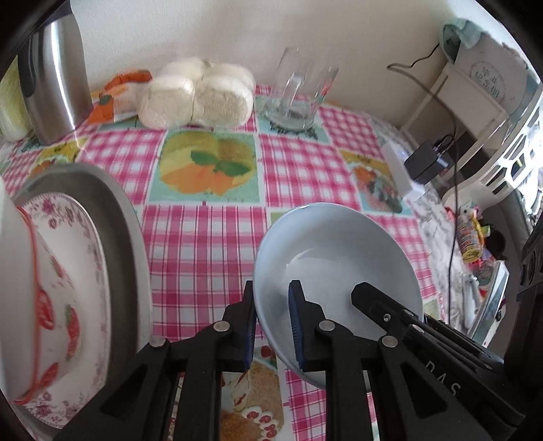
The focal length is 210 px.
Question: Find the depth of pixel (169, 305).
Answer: I'd say 14.4 cm.

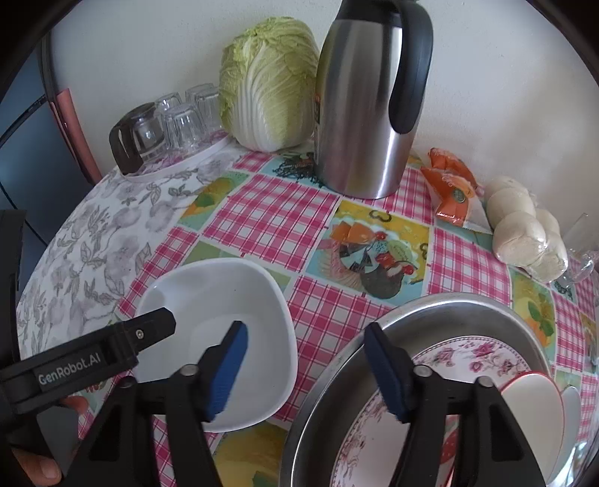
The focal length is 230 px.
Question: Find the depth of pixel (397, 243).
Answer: I'd say 23.2 cm.

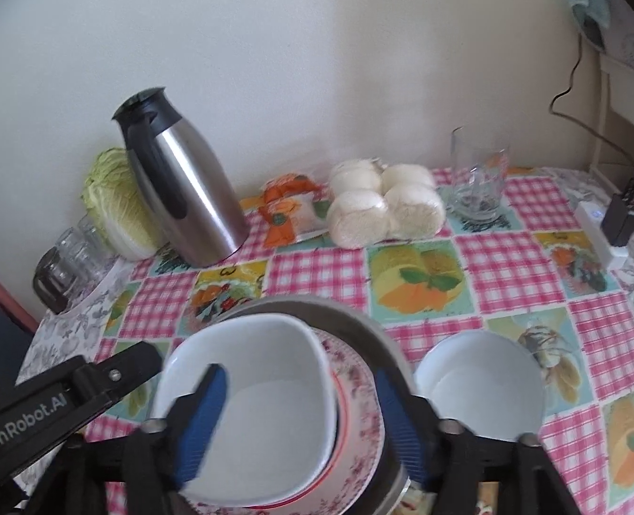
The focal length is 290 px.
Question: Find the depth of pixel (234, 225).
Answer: I'd say 42.4 cm.

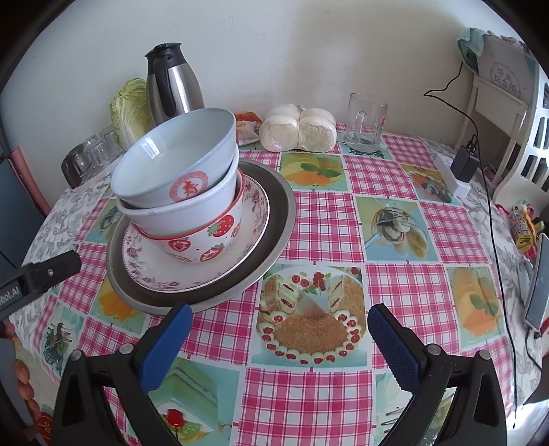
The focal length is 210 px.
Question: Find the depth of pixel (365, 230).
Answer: I'd say 26.6 cm.

